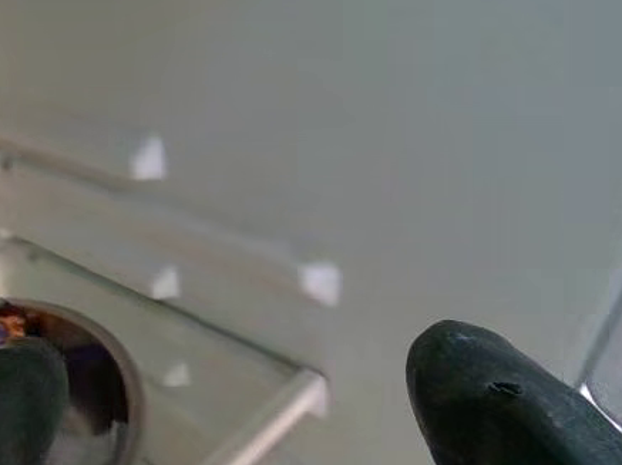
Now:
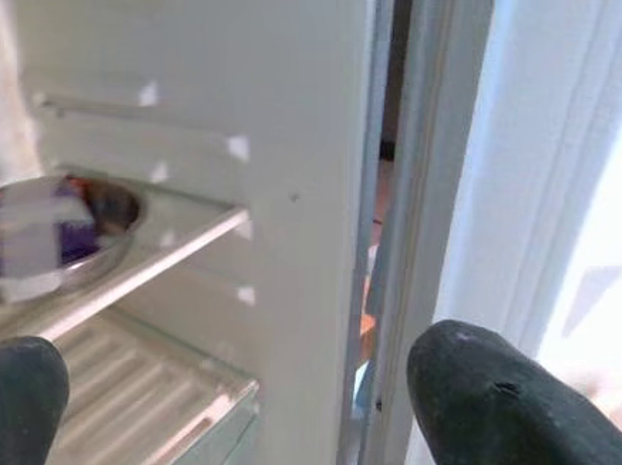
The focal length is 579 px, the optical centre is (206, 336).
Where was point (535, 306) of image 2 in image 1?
out of view
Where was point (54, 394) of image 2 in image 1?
on the gripper
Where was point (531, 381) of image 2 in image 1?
on the gripper
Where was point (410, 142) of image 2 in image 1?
hidden
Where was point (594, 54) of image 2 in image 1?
out of view
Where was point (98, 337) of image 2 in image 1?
out of view
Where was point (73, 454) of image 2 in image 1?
out of view
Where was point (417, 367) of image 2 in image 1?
on the gripper
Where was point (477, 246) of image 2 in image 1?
out of view
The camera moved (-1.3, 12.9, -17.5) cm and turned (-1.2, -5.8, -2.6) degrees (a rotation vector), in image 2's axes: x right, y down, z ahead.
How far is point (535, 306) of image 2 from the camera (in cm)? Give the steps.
Same point in image 1: out of view, so can't triangulate
Estimated depth ≈ 36.6 cm
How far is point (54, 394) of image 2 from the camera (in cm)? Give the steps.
Same point in image 1: it moves with the camera, so can't triangulate
Estimated depth ≈ 9.8 cm
